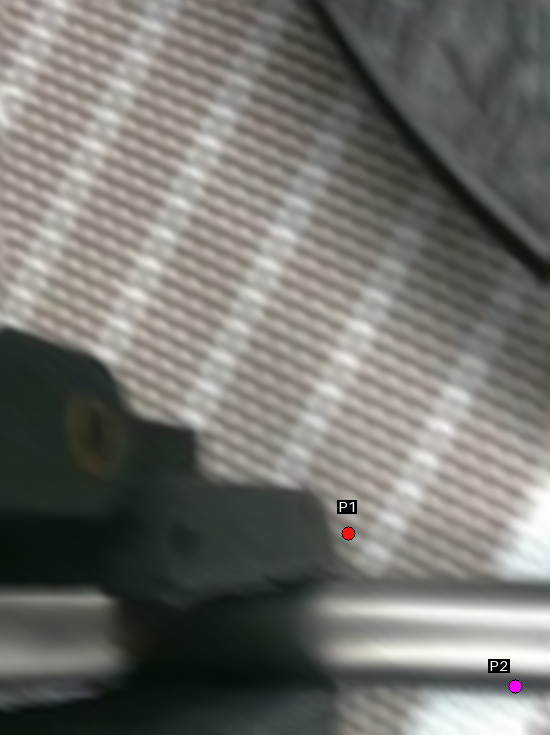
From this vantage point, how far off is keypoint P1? 10.4 cm
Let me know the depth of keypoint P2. 8.9 cm
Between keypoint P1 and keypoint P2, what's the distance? 2.4 cm
